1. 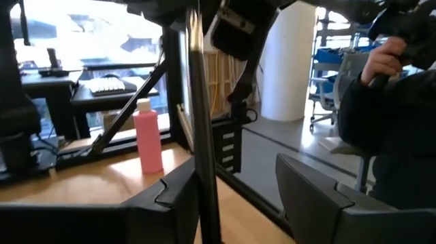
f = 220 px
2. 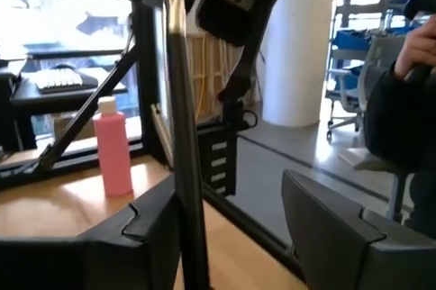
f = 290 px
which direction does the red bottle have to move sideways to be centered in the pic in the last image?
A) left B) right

B

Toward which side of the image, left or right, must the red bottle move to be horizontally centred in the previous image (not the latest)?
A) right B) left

A

